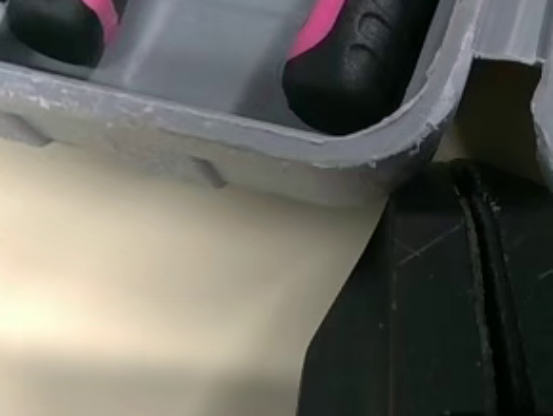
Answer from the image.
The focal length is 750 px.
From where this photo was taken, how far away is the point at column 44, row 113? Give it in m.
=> 0.089
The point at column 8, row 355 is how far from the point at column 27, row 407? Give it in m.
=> 0.007
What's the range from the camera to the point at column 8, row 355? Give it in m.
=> 0.107
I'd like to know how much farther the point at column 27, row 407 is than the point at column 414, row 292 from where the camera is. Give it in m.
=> 0.040
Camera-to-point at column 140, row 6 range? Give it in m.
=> 0.108
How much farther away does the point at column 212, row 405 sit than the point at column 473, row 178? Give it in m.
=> 0.022
